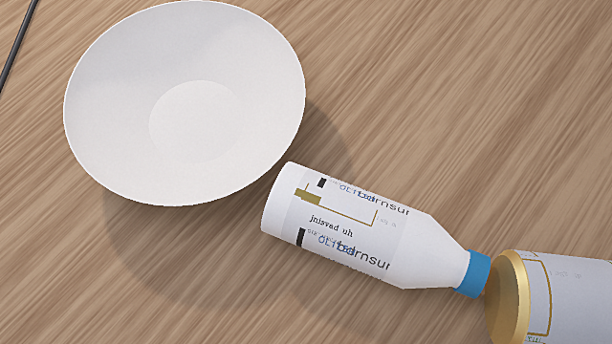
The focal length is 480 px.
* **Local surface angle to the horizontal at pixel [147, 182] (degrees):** 38
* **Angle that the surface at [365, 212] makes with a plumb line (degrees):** 82
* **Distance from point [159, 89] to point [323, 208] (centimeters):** 18.5
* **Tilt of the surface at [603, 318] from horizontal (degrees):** 17
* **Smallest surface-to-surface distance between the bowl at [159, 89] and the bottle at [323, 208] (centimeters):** 0.6
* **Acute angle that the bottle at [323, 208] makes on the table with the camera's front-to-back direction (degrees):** 68
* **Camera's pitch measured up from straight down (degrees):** 23
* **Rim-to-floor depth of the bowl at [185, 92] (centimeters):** 4.1
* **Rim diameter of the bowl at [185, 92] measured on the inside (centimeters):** 17.5
